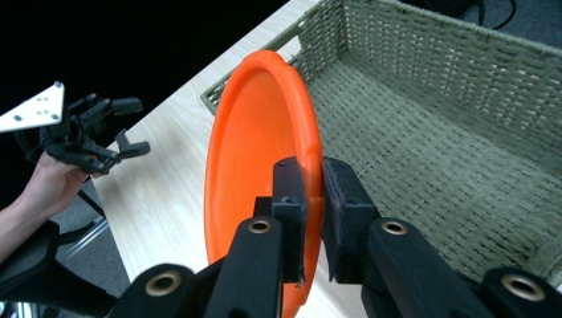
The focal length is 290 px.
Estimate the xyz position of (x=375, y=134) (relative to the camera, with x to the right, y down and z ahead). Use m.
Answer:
(0.134, -0.034, 0.405)

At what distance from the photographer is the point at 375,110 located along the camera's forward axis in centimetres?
42.4

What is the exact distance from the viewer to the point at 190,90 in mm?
600

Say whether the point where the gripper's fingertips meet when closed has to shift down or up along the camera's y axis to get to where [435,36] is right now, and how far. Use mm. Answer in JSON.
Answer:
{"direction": "up", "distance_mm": 153}

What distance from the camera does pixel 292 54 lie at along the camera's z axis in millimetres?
549

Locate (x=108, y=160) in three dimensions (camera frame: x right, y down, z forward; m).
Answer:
(-0.243, 0.003, 0.403)

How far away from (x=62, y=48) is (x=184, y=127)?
49.8cm

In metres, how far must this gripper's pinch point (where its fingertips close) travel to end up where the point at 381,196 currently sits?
0.276

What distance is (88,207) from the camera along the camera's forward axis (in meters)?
1.507

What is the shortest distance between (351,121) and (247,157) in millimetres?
251

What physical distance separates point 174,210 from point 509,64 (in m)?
0.473

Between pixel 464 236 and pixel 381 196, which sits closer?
pixel 464 236

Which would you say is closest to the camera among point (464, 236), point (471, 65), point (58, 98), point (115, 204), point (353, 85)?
point (464, 236)

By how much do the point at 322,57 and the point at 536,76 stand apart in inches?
10.96

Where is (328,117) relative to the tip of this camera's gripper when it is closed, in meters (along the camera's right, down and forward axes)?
(0.064, -0.071, 0.333)

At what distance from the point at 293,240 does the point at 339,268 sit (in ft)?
0.047

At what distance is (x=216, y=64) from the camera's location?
2.028 ft

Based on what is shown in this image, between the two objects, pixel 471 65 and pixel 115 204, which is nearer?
pixel 471 65

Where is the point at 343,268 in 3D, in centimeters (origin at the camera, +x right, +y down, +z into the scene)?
(1.7, 2.9, 7.5)

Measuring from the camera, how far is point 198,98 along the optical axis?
0.578 metres

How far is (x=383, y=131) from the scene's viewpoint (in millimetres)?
402

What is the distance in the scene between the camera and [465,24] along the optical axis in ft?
1.000

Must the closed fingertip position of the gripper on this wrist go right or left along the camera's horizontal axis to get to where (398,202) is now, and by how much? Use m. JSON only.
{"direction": "right", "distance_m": 0.134}

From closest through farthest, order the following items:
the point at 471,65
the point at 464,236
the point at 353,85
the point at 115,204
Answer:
the point at 464,236, the point at 471,65, the point at 353,85, the point at 115,204

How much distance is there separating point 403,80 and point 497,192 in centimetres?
20.3

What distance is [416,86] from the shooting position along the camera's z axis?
1.384 feet

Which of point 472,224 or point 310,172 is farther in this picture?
point 472,224
